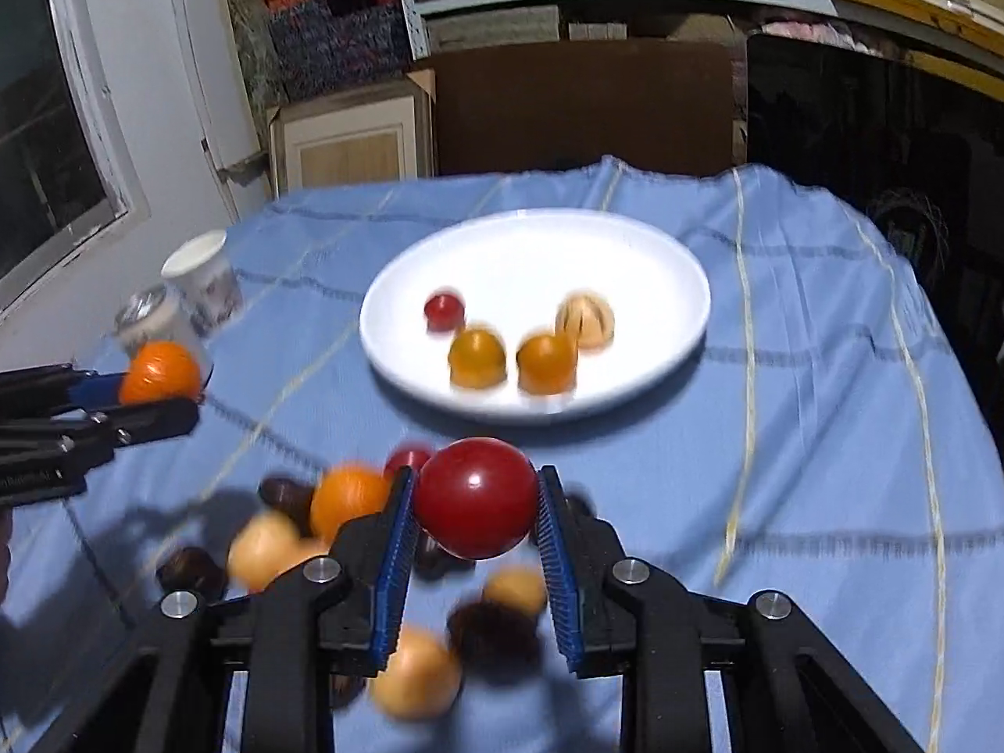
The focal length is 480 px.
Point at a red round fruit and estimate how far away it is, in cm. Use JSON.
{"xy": [476, 497], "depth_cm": 10.3}
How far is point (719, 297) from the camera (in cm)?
35.4
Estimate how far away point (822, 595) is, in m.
0.17
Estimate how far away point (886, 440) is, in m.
0.21
